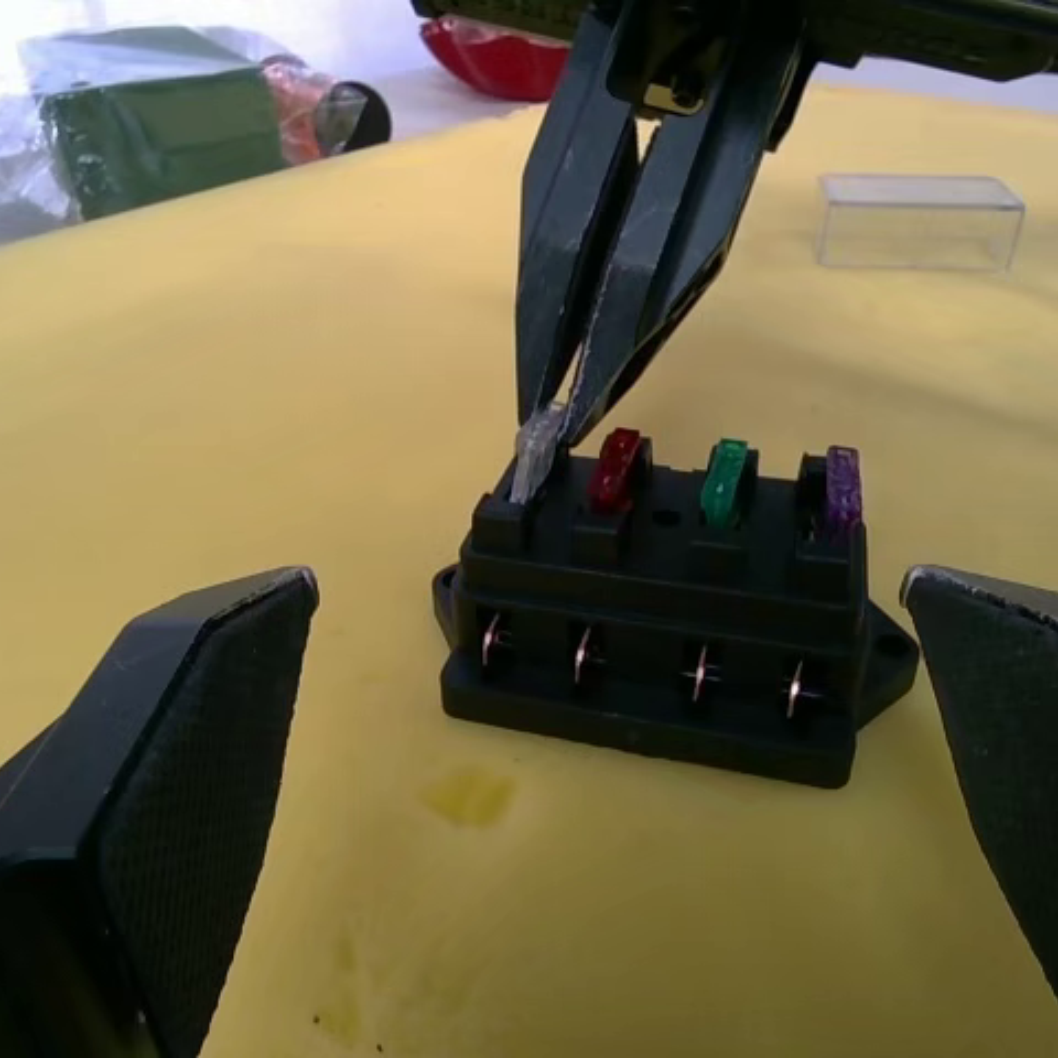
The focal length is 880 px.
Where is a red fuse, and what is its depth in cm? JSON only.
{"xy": [613, 479], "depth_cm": 14.4}
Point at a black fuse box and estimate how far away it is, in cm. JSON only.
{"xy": [653, 627], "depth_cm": 13.5}
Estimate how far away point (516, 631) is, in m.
0.144
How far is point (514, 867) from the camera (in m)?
0.121
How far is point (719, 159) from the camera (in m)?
0.135
